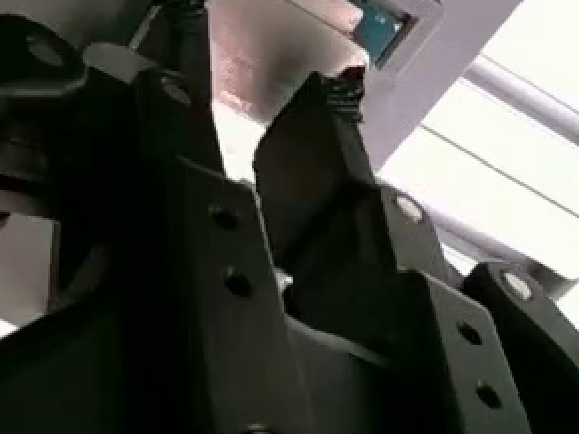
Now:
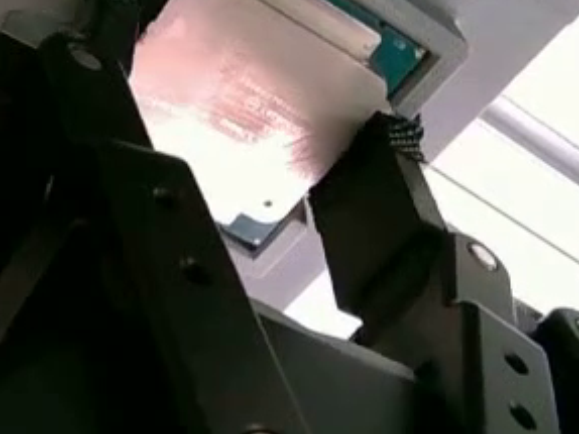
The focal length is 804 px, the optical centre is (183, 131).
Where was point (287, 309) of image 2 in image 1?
hidden
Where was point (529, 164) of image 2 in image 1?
[515, 120]
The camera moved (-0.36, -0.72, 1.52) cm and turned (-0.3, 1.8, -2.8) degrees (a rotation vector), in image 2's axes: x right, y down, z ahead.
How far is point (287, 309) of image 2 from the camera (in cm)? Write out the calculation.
Same point in image 1: hidden, so can't triangulate
Depth by eye ~ 19.3 cm
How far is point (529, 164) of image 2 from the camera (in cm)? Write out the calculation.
Same point in image 1: (515, 120)
Lens distortion: small
With the camera's turn undone = (515, 120) rotated by (0.3, -1.8, 2.8) degrees = (486, 131)
Shift in x = 486 - 529 = -43 px
Pixels from centre = 486 - 183 = 303 px
Depth = (focal length * move right - pixels from centre * move ahead) / shift = (804 * (-0.36) - 303 * 1.52) / (-43) = (-289.44 - 460.56) / (-43) = -750 / (-43) = 17.4 cm
